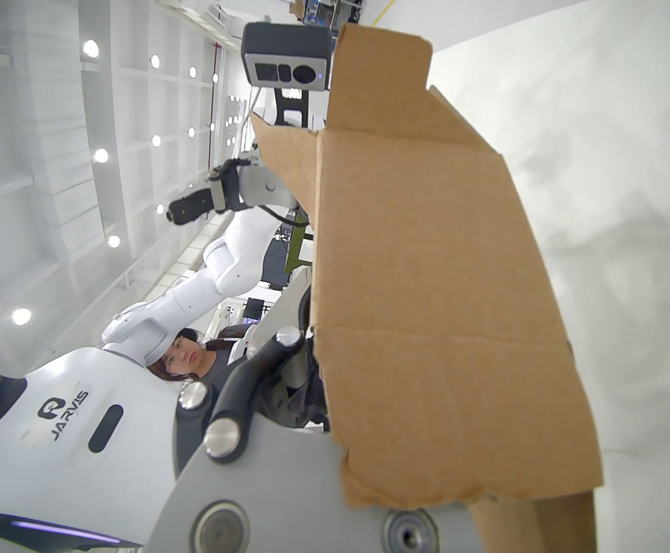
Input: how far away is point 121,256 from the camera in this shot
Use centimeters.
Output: 504.4cm
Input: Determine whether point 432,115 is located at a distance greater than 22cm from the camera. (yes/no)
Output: No
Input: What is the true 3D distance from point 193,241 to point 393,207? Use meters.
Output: 7.796m
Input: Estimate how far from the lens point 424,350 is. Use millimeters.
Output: 63mm
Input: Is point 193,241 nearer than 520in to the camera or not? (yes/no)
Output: Yes
